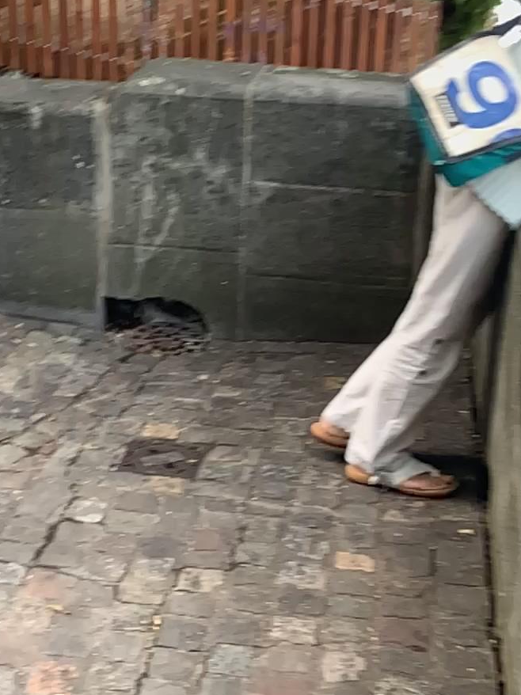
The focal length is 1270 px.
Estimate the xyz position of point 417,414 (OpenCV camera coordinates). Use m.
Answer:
(0.39, 0.16, 3.15)

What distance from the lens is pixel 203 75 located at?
3942mm

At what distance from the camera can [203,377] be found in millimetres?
3774

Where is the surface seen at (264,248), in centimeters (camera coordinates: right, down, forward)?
(1, -32, 403)

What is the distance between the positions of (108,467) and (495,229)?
115 cm

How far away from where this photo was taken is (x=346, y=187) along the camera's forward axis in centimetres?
392

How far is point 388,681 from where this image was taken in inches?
94.1

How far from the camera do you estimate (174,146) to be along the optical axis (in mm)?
3950

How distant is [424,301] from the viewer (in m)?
2.92

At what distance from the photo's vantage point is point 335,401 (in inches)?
129

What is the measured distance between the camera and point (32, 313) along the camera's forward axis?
4.18 m

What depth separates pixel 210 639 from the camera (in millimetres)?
2498

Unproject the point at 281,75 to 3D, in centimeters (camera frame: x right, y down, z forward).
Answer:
(7, -85, 393)
